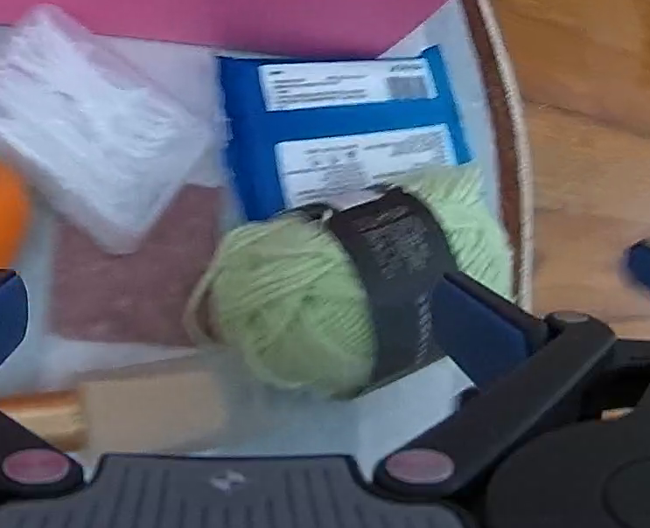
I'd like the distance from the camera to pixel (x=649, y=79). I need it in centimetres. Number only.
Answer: 47.1
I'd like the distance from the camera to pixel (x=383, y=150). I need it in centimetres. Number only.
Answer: 29.6
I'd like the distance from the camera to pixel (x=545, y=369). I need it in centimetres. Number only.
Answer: 8.6
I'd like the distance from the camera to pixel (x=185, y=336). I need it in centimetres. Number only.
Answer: 25.7
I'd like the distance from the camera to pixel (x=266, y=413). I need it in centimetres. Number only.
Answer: 26.6
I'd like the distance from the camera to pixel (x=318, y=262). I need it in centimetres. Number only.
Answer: 21.5
